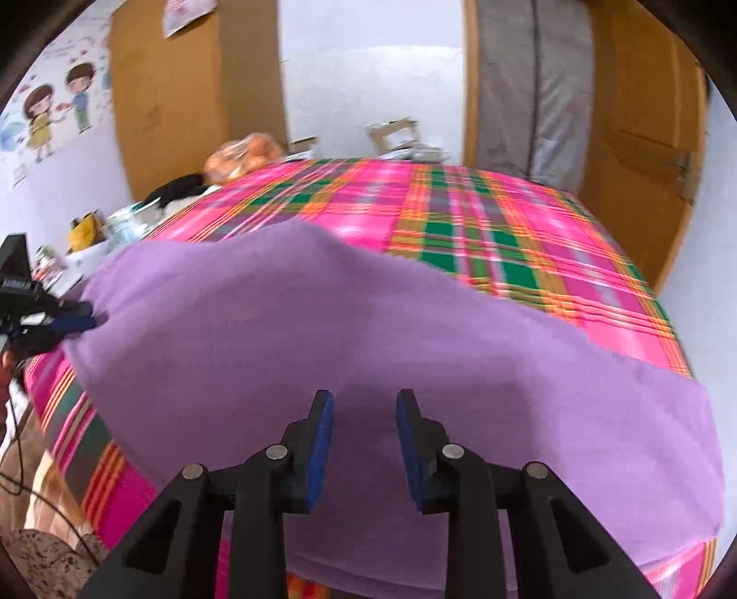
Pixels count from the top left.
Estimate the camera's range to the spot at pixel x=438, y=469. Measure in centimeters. 7.1
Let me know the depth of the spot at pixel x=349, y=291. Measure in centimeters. 17.9
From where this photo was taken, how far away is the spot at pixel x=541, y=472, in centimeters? 6.1
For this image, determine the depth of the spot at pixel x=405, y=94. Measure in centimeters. 103.8
